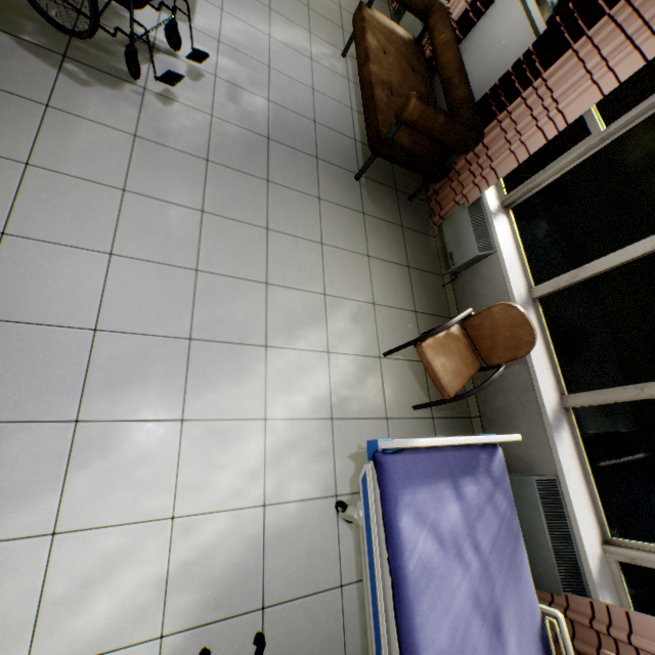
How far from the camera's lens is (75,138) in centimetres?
216

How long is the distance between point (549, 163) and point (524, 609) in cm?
328

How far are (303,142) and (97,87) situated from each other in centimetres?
167

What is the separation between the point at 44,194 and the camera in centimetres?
196

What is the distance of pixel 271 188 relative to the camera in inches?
112

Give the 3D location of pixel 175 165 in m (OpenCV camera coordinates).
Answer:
(-1.14, -1.22, 2.46)

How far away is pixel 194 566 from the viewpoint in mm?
1717

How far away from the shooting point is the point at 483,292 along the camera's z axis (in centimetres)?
312

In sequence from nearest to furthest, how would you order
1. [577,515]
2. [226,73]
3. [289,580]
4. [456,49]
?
1. [289,580]
2. [577,515]
3. [226,73]
4. [456,49]

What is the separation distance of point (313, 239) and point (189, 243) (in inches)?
40.6

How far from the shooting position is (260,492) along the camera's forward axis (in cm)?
199

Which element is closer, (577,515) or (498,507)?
(498,507)

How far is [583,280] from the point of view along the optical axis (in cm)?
255

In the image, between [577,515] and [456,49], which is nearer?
[577,515]

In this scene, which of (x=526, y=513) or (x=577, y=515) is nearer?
(x=577, y=515)

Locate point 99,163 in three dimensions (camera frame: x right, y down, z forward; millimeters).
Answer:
(-1521, -1097, 2188)

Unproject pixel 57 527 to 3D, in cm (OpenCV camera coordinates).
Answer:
(-125, 93, 152)

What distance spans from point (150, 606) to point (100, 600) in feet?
0.74

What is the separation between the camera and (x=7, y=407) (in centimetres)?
158

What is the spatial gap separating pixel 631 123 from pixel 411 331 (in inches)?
86.3

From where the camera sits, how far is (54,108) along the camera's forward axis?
2164mm

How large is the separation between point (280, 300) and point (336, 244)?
0.85 m

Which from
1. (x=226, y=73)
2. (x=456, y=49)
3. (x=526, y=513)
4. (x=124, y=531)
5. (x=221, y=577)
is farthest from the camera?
(x=456, y=49)
